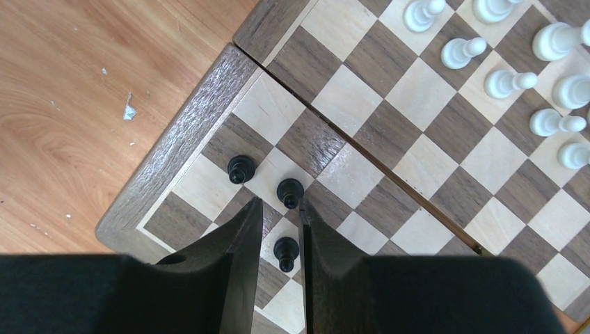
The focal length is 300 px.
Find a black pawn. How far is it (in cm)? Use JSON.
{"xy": [285, 250], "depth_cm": 17.9}
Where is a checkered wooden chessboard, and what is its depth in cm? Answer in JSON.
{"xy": [449, 136], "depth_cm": 17.3}
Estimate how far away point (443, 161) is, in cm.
17.6
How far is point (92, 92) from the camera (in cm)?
18.9
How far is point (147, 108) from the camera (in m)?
0.19
